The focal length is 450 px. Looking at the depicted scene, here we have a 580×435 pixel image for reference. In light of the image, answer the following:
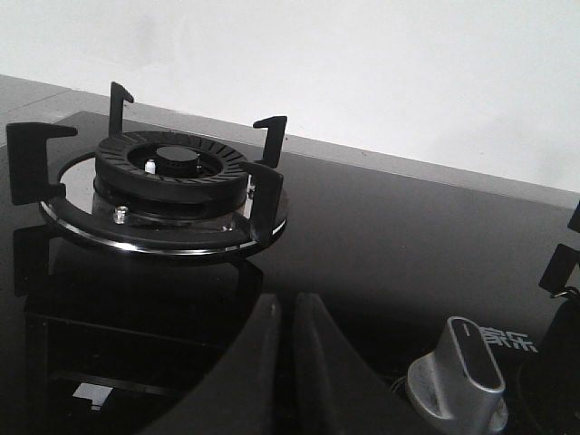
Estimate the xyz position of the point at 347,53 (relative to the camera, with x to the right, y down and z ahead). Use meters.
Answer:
(0.070, -0.179, 0.548)

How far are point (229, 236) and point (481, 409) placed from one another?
6.62 inches

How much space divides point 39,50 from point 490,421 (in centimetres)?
60.5

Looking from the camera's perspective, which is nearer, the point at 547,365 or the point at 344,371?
the point at 344,371

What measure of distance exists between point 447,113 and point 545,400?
42.1 cm

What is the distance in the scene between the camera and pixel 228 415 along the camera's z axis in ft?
0.21

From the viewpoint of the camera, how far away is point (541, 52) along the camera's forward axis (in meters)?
0.55

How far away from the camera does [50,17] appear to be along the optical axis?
0.54 meters

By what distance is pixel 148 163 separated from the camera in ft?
1.03

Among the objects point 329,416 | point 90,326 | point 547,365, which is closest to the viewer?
point 329,416

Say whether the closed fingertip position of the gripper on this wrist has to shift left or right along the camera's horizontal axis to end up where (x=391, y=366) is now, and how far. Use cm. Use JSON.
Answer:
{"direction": "right", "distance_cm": 4.9}

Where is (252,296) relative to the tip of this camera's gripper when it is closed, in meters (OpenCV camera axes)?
(-0.021, 0.021, 0.131)

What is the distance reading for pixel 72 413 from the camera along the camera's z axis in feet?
0.54

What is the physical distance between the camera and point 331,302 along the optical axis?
0.846 feet

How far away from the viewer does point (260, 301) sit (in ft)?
0.34

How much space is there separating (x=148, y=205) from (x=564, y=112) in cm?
53.7

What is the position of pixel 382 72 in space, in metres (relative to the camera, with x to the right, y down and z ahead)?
(0.115, -0.157, 0.557)

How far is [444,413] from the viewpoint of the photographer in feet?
0.57

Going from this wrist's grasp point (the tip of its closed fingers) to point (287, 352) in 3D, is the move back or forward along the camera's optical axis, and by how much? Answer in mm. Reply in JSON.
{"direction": "forward", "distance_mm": 97}

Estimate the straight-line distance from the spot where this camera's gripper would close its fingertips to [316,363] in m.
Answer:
0.04

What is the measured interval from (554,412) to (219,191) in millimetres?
219

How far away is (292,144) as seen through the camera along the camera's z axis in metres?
0.55

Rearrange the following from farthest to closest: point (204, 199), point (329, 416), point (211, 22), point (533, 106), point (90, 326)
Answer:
point (533, 106), point (211, 22), point (204, 199), point (90, 326), point (329, 416)

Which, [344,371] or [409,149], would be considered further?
[409,149]

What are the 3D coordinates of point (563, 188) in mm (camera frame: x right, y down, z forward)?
(371, -14, 614)

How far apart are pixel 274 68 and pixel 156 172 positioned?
0.948 feet
